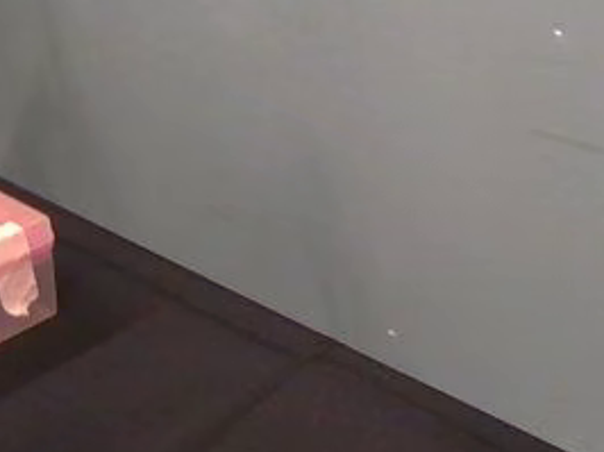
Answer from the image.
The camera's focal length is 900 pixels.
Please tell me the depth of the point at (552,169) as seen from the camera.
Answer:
730 mm
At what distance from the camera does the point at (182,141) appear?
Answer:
1018 mm
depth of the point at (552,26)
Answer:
681 mm
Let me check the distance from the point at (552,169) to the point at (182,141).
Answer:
449 mm
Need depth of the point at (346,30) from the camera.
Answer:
811 mm
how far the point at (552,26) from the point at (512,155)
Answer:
120 mm
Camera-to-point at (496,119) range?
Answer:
747 mm
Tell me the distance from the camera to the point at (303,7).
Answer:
834 mm
